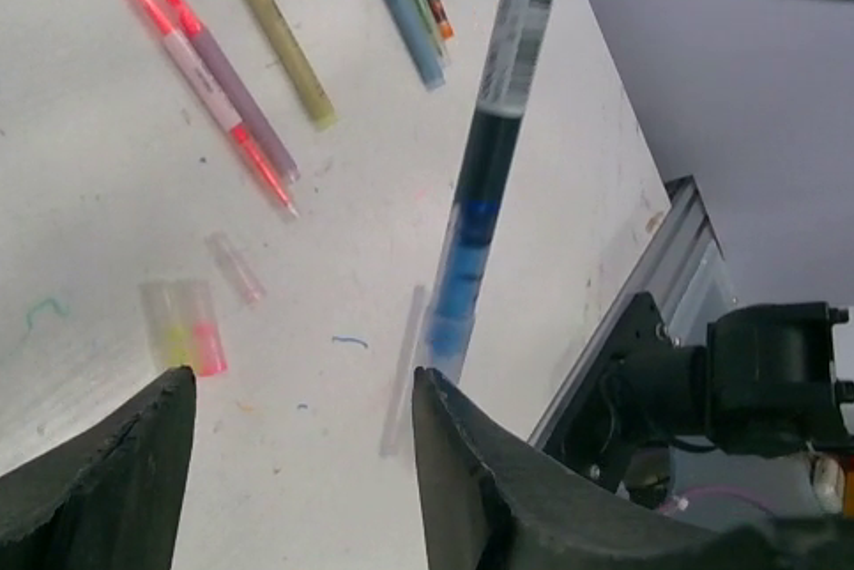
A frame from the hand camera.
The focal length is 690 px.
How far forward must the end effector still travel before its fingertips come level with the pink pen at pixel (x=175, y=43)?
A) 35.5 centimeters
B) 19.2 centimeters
B
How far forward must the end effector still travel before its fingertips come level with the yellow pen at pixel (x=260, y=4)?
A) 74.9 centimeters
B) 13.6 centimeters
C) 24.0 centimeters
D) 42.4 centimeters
C
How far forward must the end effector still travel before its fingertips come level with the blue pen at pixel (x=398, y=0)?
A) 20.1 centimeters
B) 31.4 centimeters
B
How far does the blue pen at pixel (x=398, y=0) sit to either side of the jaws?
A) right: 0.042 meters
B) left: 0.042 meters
A
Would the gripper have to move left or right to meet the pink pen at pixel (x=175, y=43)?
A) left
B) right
A
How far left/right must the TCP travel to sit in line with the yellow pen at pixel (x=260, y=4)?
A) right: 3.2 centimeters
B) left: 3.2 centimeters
B
